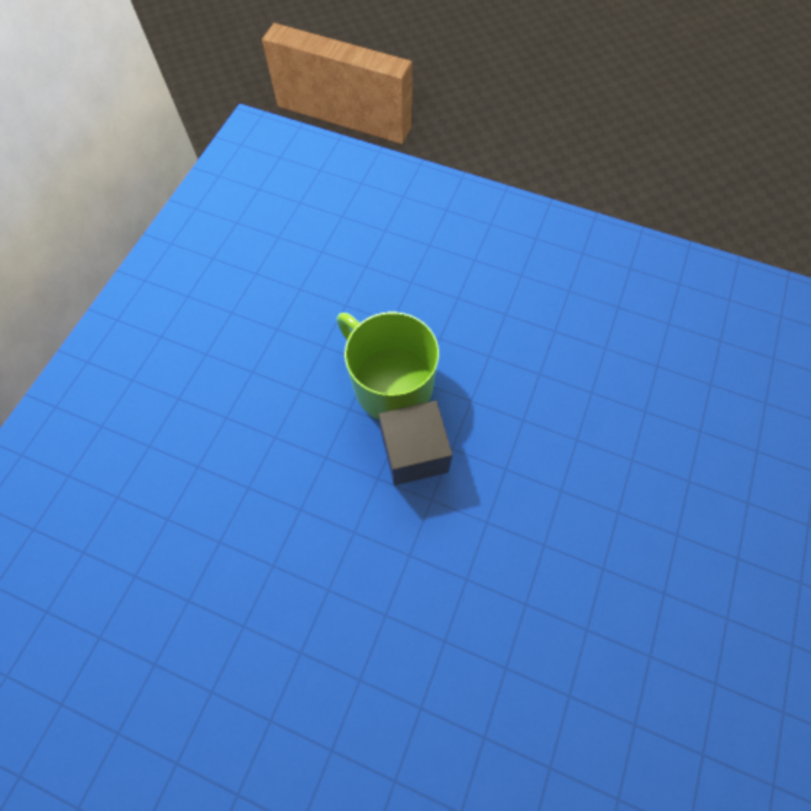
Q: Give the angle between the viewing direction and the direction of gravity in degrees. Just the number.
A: 23
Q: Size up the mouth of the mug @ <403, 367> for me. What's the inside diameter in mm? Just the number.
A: 82
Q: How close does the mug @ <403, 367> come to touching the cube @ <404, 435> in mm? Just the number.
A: 7
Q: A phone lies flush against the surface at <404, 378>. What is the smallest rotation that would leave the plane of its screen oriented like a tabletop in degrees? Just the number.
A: 0
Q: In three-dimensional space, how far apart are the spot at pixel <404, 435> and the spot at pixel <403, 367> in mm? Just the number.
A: 105
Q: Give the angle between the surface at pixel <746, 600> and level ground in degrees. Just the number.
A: 0
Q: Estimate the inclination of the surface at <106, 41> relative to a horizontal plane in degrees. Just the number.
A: 90
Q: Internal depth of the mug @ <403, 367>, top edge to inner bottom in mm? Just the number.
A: 66
